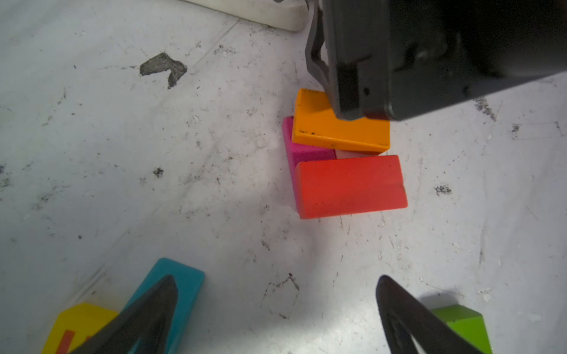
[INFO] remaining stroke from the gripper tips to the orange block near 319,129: 5.3 centimetres
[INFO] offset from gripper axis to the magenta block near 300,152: 1.6 centimetres to the right, 4.2 centimetres up
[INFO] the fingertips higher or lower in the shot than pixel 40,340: higher
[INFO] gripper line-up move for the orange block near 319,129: 2.6 centimetres to the right, 5.7 centimetres up
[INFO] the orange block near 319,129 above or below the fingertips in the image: above
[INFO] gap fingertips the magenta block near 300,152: 7.4 centimetres
